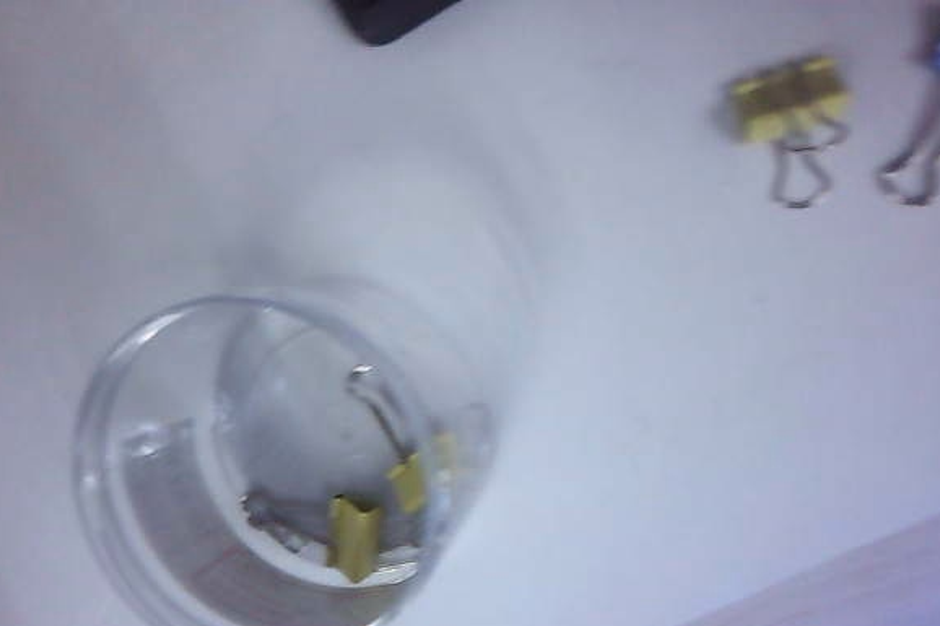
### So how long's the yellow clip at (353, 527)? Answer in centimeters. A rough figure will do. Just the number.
3

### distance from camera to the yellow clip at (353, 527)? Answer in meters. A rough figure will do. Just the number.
0.24

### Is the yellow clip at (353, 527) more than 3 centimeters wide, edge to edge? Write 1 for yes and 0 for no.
0

